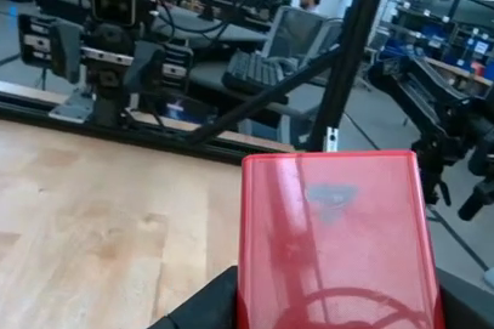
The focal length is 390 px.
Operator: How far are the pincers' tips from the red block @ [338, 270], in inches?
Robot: 0.9
